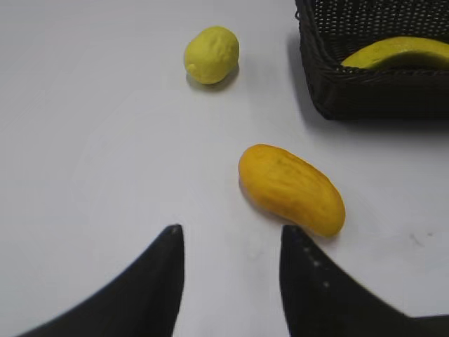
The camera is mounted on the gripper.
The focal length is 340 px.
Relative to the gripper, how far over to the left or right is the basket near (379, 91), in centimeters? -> right: 16.0 cm
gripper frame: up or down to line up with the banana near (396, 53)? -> up
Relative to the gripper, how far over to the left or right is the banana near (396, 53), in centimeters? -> right: 21.2 cm
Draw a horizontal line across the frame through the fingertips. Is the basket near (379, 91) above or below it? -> above
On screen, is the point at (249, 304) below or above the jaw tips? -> below
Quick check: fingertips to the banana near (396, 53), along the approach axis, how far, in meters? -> 0.361 m
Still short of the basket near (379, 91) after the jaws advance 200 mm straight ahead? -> yep
